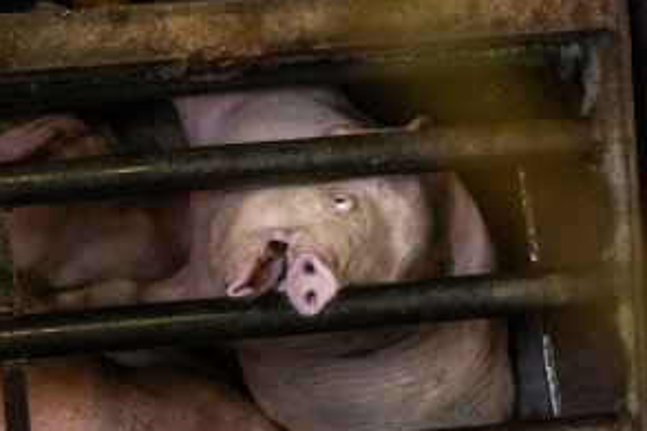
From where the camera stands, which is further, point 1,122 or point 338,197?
point 1,122

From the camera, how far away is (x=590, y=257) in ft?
15.8

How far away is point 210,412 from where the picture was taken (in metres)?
5.58

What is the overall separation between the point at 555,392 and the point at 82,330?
119cm

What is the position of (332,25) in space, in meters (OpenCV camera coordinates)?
(0.01, -0.25, 4.43)

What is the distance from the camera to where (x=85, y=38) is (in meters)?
4.33

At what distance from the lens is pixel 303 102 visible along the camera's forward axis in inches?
202

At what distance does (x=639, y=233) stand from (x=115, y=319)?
0.79 meters

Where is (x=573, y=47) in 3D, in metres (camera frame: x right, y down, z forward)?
(0.35, -0.24, 4.75)

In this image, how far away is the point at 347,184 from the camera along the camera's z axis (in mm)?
4703

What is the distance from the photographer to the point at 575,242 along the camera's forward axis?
4.91 meters

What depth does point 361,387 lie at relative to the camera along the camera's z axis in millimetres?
5227

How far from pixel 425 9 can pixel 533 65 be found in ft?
1.03

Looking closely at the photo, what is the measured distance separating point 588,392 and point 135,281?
0.96m

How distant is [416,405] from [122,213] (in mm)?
628

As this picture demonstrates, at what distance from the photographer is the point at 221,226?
4.67 meters

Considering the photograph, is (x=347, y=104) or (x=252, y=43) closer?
(x=252, y=43)

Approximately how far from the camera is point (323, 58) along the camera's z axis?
4.50 m

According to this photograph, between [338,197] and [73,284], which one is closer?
[338,197]

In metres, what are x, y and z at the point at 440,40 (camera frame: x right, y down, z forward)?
(0.16, -0.24, 4.52)

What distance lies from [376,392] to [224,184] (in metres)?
0.95
